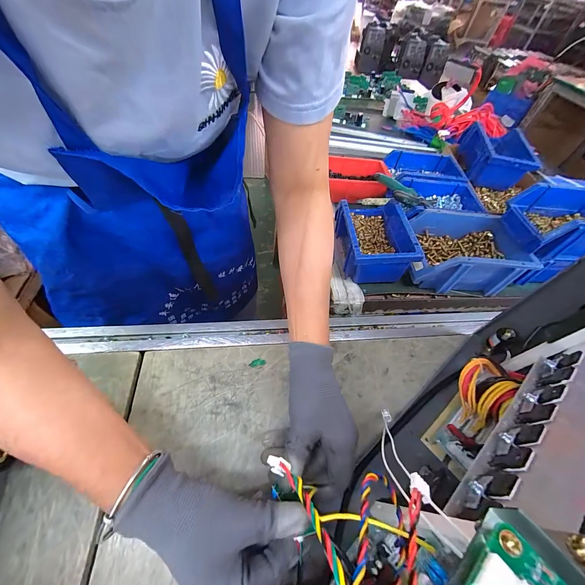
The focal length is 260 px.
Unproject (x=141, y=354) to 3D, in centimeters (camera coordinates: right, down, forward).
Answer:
(-20.8, 8.5, 36.0)

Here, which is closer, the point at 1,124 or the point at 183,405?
the point at 1,124

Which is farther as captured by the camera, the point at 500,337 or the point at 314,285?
the point at 500,337

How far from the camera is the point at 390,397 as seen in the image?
1.147ft

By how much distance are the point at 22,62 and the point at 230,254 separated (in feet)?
1.236

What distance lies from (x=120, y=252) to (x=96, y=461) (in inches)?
11.14

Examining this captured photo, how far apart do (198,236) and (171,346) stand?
7.24 inches

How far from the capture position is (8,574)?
233 millimetres

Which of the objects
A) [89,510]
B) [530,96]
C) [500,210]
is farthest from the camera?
[530,96]

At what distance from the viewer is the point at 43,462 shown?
191 millimetres

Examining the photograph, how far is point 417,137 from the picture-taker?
768 mm

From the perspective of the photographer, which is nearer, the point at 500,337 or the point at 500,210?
the point at 500,337

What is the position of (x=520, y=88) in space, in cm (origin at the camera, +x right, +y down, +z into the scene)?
(146.1, -130.7, 167.3)

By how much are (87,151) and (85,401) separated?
19.6 centimetres

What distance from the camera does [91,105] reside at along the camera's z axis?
155 millimetres

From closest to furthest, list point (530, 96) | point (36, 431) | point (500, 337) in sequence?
1. point (36, 431)
2. point (500, 337)
3. point (530, 96)

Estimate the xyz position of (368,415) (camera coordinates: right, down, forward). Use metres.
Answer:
(0.096, 0.155, 0.330)

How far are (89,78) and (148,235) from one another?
26.0cm

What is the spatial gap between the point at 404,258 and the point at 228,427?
1.080 ft

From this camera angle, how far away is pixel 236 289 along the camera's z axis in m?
0.615

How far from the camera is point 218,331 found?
15.41 inches

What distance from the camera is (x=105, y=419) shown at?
8.71 inches

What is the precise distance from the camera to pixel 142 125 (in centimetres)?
18.3
